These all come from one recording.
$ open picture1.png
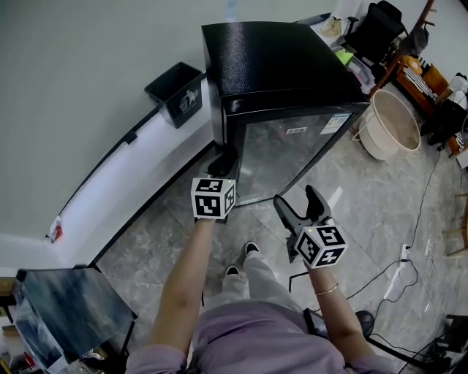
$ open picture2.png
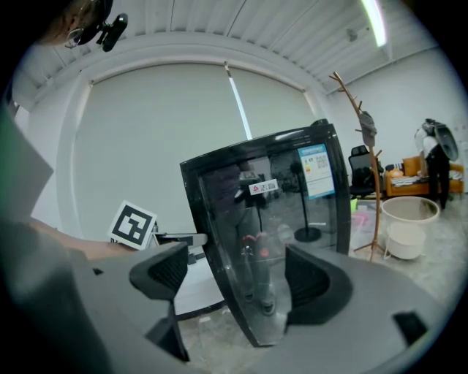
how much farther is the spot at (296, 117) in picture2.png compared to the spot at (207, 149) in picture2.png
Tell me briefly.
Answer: 52.0 cm more distance.
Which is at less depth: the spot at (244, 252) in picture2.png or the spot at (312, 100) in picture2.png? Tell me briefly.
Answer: The closer one is the spot at (244, 252) in picture2.png.
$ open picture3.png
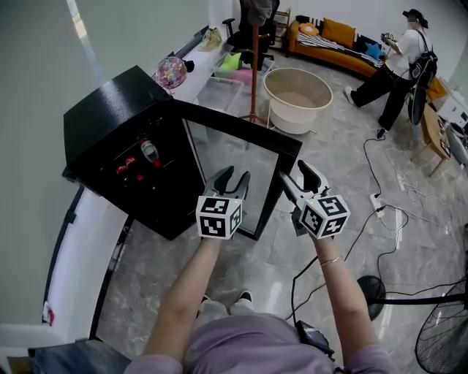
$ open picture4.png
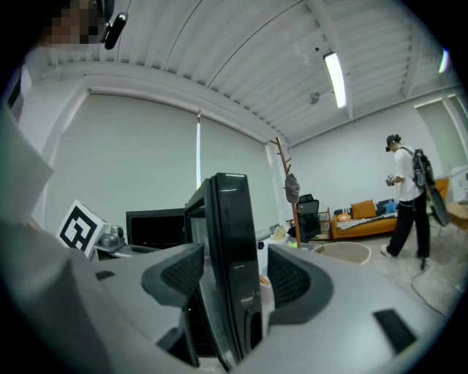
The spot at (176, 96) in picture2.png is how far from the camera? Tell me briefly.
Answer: It's about 80.0 cm away.
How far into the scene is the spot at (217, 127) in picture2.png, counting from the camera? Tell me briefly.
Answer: I'd say 95.0 cm.
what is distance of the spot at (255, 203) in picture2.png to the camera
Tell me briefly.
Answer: Somewhere near 23.1 cm.
